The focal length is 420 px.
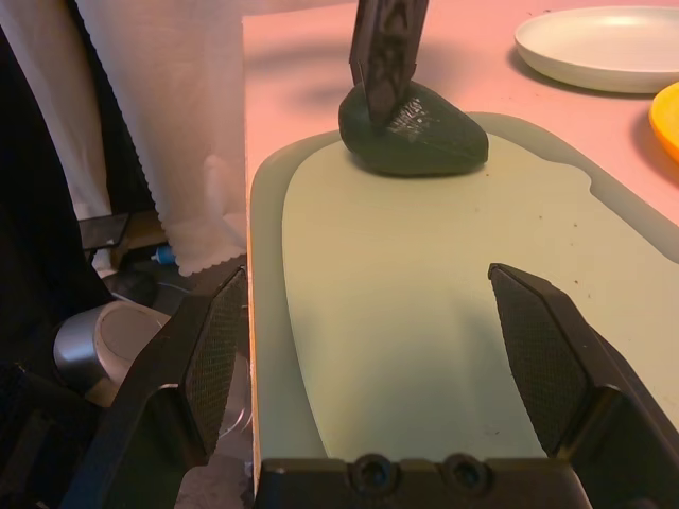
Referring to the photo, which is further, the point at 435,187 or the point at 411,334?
the point at 435,187

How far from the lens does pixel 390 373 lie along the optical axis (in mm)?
159

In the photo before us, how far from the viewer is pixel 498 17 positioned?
47.6 centimetres

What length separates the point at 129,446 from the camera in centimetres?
6.7

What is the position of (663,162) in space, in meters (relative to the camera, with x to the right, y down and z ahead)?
(0.197, -0.054, 0.247)

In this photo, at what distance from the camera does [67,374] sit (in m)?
0.396

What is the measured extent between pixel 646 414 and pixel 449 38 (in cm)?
44.7

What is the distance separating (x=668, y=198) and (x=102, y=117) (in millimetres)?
937

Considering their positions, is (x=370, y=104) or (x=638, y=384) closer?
(x=638, y=384)

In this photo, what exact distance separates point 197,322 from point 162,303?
3.263 ft

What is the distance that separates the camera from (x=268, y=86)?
0.375m

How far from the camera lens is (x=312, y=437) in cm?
14.4

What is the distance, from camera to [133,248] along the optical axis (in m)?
1.031

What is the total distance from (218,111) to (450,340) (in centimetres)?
80.6

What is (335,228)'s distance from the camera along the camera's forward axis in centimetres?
22.2

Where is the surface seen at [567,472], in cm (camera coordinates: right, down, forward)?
(3.5, 3.3, 6.1)

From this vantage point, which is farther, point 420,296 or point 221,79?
point 221,79

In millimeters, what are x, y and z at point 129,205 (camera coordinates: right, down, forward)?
(-482, -115, 983)

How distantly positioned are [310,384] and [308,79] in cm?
30.5

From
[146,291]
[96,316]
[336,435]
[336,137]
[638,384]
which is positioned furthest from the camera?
[146,291]

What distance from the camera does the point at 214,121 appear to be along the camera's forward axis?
2.825ft

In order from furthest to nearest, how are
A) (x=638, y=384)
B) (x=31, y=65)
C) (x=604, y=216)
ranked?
(x=31, y=65), (x=604, y=216), (x=638, y=384)

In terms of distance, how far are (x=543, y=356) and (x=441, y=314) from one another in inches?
3.27
